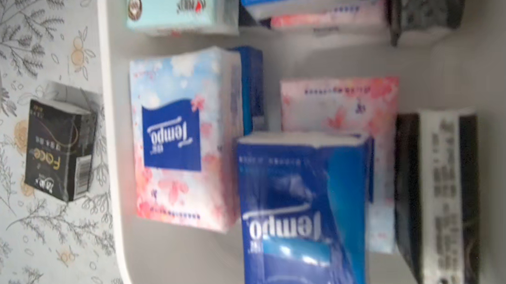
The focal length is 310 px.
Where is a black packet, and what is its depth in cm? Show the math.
Location: (61, 124)
Endpoints: (55, 197), (64, 103)
Span in pixels = sqrt((64 - 55)**2 + (197 - 103)**2) = 94 px
True span ~ 6.5 cm
Distance from the camera = focal length * true span / span in pixels = 310 * 6.5 / 94 = 21.4 cm
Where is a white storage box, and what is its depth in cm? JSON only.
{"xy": [196, 259], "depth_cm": 18.2}
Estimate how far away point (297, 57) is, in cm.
17.2
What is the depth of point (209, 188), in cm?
13.4
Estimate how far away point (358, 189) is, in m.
0.11
